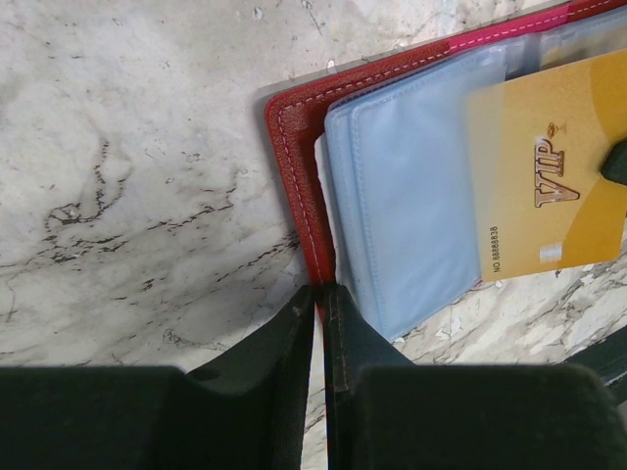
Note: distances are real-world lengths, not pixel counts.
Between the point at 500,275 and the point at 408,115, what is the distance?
85 millimetres

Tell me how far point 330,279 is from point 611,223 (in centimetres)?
10.8

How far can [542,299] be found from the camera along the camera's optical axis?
218 mm

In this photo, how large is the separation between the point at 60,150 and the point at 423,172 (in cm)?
9.7

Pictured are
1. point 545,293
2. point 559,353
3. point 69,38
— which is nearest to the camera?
point 69,38

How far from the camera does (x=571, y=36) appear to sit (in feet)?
0.426

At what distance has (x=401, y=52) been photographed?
118mm

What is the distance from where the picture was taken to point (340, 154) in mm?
116

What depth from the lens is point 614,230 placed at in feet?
0.501

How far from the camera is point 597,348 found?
0.281 meters

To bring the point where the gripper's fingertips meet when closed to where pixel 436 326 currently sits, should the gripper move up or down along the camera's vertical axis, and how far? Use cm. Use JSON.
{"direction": "down", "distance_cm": 2.2}

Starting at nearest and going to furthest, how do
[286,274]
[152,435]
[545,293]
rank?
[152,435], [286,274], [545,293]

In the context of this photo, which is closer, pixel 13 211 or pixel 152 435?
pixel 152 435

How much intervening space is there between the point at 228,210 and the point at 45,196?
0.044m

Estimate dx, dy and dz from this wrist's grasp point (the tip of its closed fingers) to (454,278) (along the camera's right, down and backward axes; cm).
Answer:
(5.1, -0.4, -1.0)

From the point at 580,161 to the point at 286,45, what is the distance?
0.343 feet

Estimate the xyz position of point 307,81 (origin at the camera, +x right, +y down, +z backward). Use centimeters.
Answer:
(-0.2, -4.0, -11.3)

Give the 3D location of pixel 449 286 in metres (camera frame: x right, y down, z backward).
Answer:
(0.052, 0.020, -0.160)

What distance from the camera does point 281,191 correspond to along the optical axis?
12.7 cm

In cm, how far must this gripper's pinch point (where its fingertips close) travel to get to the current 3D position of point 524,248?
8.1

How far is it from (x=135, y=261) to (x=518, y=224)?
0.427ft

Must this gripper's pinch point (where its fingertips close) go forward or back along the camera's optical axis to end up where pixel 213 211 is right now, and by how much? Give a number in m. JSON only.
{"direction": "back", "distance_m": 0.027}

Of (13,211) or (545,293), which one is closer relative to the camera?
(13,211)

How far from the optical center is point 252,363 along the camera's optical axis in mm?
79

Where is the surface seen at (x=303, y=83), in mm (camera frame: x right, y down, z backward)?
(-3, -40, -113)

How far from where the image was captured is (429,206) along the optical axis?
13.8 centimetres
